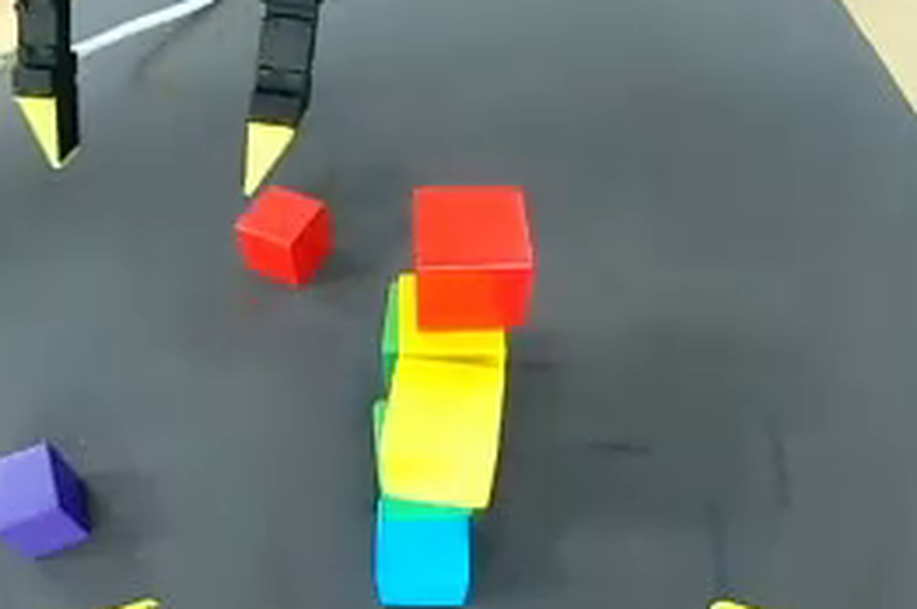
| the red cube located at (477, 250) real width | 1 inch |
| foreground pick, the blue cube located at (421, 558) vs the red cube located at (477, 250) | the red cube |
